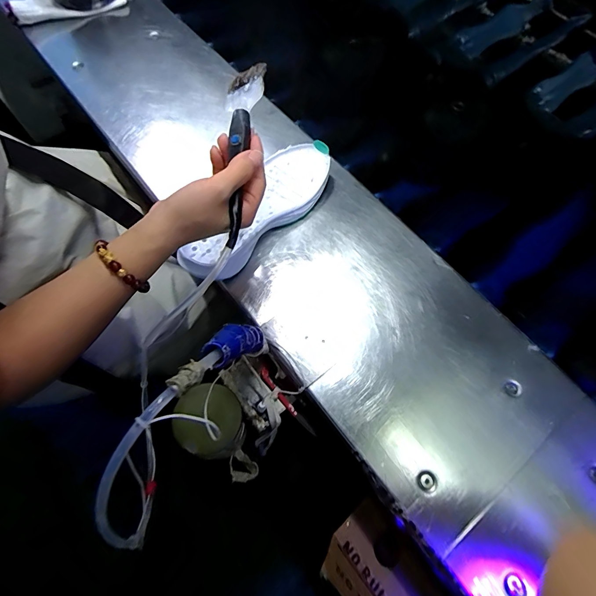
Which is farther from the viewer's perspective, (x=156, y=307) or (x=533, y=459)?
(x=156, y=307)

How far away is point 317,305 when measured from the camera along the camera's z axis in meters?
0.415

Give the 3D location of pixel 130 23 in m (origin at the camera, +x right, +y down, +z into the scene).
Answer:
(-0.298, -0.488, 0.625)

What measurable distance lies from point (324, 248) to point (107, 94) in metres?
0.430

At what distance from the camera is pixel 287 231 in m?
0.452

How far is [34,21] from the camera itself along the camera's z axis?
590 mm

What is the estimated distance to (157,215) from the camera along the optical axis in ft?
0.931

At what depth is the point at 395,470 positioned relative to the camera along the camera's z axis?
13.49 inches

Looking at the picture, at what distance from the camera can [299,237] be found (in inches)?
17.71

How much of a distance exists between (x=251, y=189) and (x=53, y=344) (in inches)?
8.38

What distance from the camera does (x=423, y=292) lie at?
16.74 inches

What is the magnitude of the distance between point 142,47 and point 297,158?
37.8cm

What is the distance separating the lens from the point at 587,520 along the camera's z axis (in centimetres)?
32.6

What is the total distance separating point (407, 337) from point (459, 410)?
92mm

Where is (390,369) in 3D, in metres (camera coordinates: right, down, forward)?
(0.102, 0.079, 0.387)

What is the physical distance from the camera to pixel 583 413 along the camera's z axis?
367 mm

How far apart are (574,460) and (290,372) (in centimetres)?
29.6

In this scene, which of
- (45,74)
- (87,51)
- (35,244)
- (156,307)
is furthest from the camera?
(45,74)

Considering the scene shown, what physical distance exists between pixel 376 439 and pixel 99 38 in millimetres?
770

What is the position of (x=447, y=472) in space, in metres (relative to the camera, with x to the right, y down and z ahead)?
(0.147, 0.171, 0.345)

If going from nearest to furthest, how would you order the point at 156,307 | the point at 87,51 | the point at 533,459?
the point at 533,459 → the point at 156,307 → the point at 87,51

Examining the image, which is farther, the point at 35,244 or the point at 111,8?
the point at 111,8

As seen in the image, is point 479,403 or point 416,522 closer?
point 416,522
